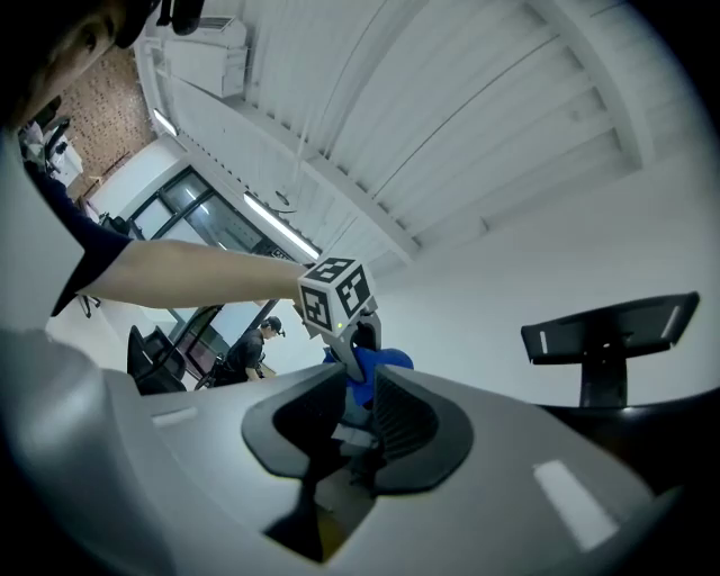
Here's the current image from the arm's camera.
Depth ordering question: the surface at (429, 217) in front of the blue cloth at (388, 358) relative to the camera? No
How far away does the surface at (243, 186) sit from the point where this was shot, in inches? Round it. 93
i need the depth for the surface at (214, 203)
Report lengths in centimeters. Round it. 247
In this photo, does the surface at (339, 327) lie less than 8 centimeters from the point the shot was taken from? No
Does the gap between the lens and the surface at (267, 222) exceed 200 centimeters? Yes
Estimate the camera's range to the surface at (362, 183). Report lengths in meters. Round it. 1.36
